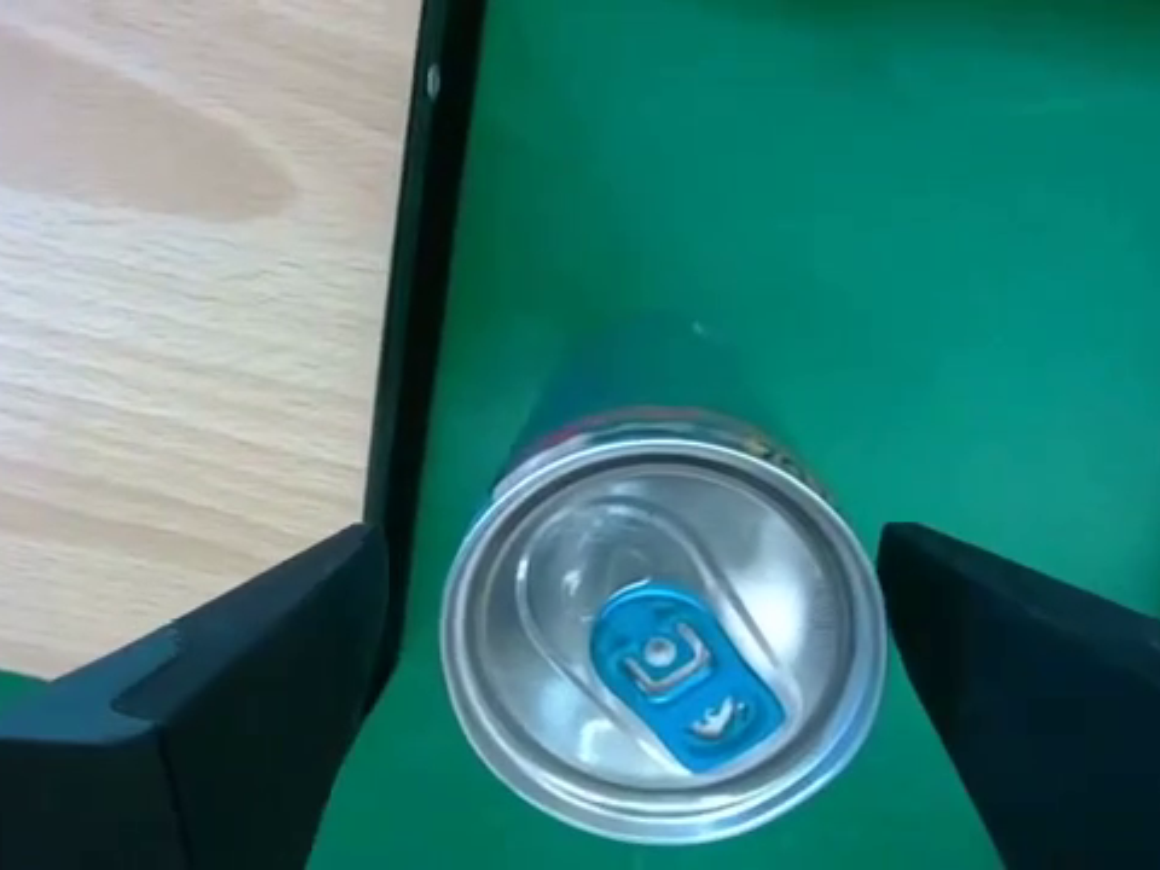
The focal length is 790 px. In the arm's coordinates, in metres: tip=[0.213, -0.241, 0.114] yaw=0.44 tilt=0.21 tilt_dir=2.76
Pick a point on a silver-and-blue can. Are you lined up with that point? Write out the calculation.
Silver-and-blue can: at (665, 629)
Going straight down, the gripper lands at: (653, 568)
Gap right in the image ≈ 0.003 m
Gap up in the image ≈ 0.001 m
Image right, in the arm's axes = (cos(yaw), sin(yaw)) = (cos(0.44), sin(0.44)) = (0.905, 0.426)
Image up, in the arm's axes = (-sin(yaw), cos(yaw)) = (-0.426, 0.905)
Move = gap right × image right + gap up × image up = 0.003 × (0.905, 0.426) + 0.001 × (-0.426, 0.905) = (0.002, 0.002) m
Goal = tip + move = (0.213, -0.241) + (0.002, 0.002) = (0.215, -0.239) m
Distance to move = √(0.002² + 0.002²) = 0.003 m
Lined up (within 0.02 m)? 0.003 < 0.02, so yes
